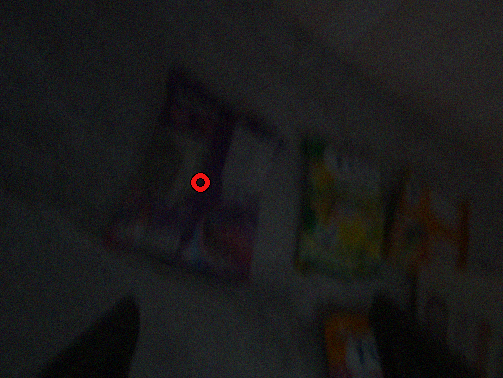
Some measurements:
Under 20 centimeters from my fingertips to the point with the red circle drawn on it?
yes
